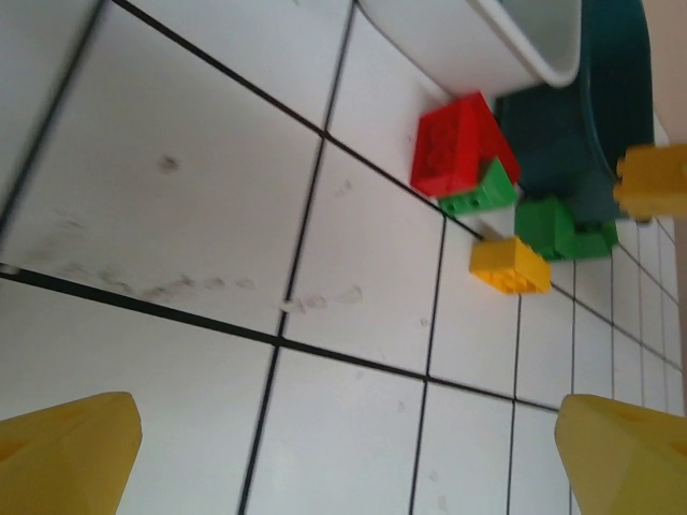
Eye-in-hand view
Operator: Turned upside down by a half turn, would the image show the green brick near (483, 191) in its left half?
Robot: Yes
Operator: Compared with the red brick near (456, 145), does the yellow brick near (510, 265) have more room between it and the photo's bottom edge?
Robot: No
